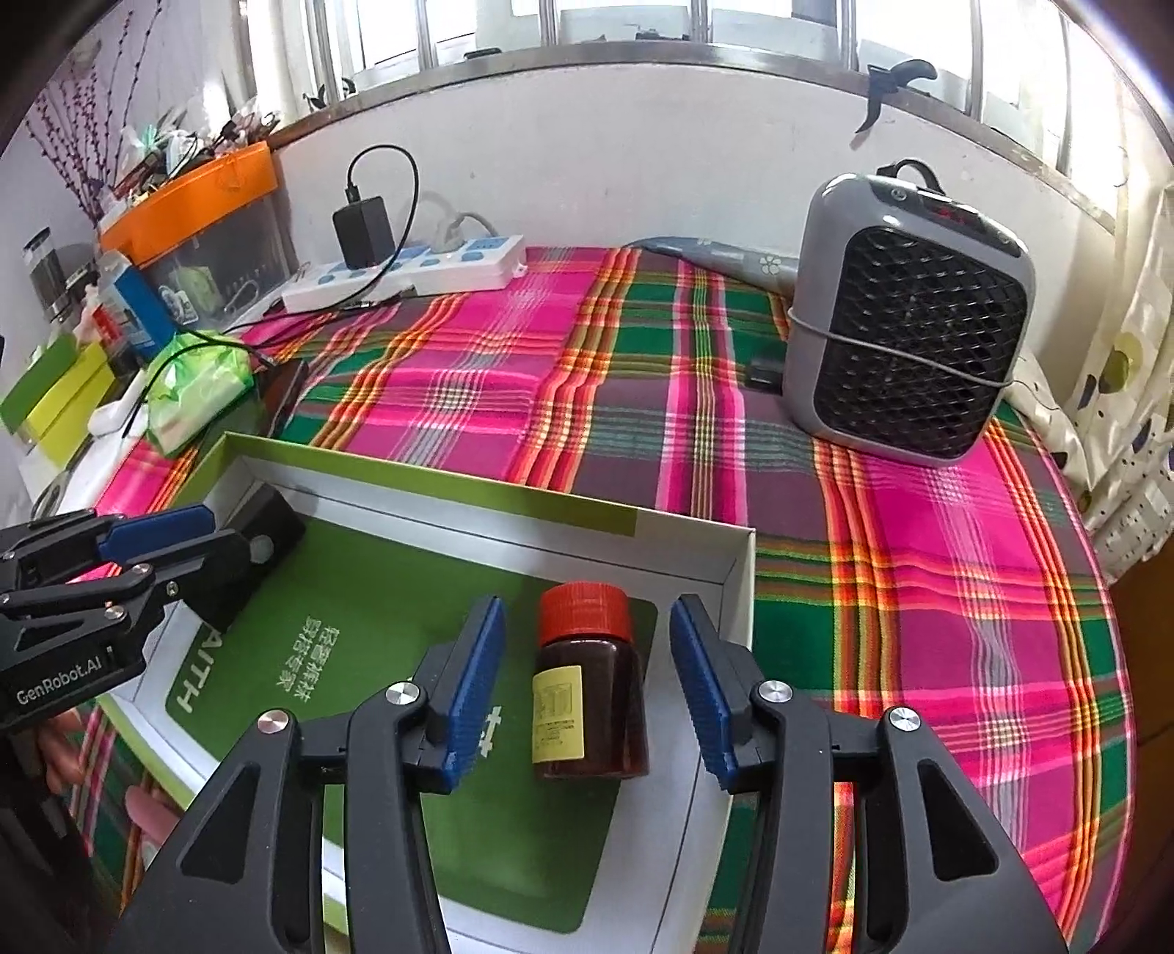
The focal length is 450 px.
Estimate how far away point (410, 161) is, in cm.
34.9
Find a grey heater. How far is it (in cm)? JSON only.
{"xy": [915, 293], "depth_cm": 12.8}
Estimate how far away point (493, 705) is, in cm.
12.9
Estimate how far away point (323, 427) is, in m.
0.23
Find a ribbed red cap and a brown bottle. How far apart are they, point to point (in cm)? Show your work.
Ribbed red cap: at (585, 607), depth ≈ 12.1 cm
Brown bottle: at (588, 674), depth ≈ 10.7 cm
Gap across the image ≈ 1.4 cm
Depth gap = 12.1 - 10.7 = 1.4 cm
Total distance = √(gap across the image² + depth gap²) = √(1.4² + 1.4²) = 2.0 cm
